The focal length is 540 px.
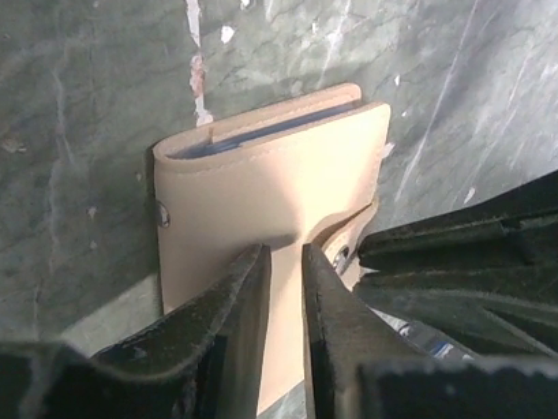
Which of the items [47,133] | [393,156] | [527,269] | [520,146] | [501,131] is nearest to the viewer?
[47,133]

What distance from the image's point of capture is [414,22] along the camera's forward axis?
0.585ft

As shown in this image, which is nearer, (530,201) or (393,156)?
(530,201)

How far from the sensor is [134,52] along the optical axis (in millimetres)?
113

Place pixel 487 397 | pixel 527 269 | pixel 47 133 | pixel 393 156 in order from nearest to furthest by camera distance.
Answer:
1. pixel 487 397
2. pixel 47 133
3. pixel 527 269
4. pixel 393 156

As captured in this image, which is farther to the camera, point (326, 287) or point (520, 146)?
point (520, 146)

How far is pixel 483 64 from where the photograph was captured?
23.0cm

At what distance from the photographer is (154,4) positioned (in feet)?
0.365

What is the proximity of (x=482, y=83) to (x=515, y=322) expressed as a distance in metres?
0.130

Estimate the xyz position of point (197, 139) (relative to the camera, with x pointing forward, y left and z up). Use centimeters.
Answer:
(13.3, 2.0, 1.7)

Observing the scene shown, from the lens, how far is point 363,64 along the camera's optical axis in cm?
17.0

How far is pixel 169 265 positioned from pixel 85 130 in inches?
1.70

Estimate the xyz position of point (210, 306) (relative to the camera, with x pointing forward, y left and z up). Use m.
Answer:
(0.110, 0.014, -0.020)

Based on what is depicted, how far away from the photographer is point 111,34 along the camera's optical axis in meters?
0.108

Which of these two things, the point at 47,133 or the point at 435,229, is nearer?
the point at 47,133

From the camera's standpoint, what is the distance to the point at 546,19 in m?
0.257

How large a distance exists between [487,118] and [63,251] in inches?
8.35

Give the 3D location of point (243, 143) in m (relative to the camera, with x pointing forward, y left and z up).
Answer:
(0.138, 0.009, 0.017)

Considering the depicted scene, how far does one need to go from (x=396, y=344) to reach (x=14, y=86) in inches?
3.22

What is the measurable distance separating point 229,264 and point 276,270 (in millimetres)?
20

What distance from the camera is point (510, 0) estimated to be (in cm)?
22.1

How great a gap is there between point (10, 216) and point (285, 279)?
0.080m

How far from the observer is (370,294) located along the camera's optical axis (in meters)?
0.104
